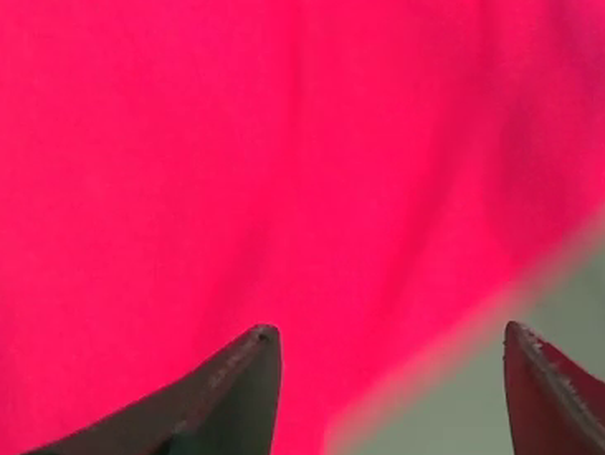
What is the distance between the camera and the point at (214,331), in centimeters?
35.8
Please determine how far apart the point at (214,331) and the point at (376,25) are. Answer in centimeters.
21.3
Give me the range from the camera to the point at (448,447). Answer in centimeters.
38.7
